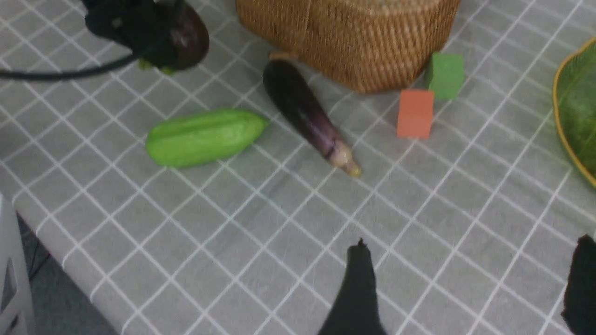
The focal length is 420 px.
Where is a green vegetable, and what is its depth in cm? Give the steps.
Pixel: (205, 137)
Edges: (146, 151), (269, 123)
Apparent size = √((269 - 146)² + (151 - 123)²) = 126 px
Real size ≈ 13.0 cm
Distance = focal length · real size / apparent size = 420 · 13.0 / 126 = 43.3 cm
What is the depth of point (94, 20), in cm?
31.8
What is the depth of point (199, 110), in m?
0.50
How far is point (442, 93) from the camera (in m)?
0.49
